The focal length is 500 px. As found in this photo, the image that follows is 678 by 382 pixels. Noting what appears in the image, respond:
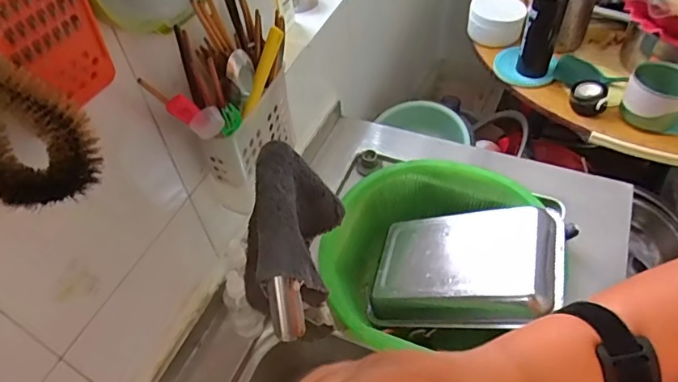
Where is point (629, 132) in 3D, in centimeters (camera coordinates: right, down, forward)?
(49.1, -9.9, 83.9)

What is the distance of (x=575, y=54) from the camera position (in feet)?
3.113

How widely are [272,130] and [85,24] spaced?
0.907ft

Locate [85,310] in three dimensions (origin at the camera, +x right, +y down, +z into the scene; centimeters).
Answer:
(-25.2, 11.9, 49.4)

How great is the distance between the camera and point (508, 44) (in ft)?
3.287

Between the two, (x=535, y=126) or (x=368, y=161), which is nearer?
(x=368, y=161)

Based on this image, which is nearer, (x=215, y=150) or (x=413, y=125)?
(x=215, y=150)

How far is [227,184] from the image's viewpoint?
607mm

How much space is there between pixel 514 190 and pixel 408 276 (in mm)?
222

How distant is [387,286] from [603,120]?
1.547 ft

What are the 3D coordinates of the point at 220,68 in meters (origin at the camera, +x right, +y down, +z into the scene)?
(-0.120, -0.124, 0.505)

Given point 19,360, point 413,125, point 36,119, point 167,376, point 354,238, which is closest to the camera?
point 36,119

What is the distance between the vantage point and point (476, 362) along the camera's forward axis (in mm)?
291

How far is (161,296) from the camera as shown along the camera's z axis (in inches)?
25.60

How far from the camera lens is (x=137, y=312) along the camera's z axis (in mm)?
626

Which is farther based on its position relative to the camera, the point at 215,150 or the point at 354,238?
the point at 354,238

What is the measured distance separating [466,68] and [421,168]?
757 millimetres

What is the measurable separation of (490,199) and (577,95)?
0.251 m

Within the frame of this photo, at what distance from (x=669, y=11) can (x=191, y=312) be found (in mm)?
879

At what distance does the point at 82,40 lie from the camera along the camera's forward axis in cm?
39.1

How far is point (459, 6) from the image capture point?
1.273 m

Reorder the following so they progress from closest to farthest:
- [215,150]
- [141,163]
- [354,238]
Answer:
[215,150] < [141,163] < [354,238]

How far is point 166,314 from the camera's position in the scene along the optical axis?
0.647 metres
